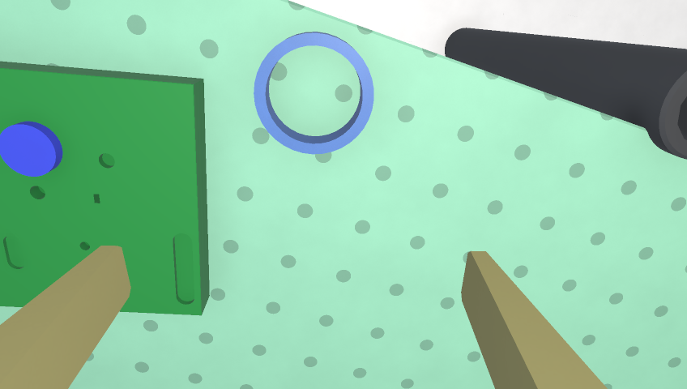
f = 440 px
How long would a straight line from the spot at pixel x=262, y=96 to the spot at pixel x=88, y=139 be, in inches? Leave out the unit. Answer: 5
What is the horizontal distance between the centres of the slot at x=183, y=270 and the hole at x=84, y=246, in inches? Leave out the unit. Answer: 3
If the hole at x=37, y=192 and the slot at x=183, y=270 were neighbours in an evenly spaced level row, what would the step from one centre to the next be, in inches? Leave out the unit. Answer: 5
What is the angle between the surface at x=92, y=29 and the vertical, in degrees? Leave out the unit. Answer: 90
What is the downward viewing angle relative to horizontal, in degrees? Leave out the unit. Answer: 68
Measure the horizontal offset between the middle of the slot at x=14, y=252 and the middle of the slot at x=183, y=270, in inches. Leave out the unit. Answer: 6
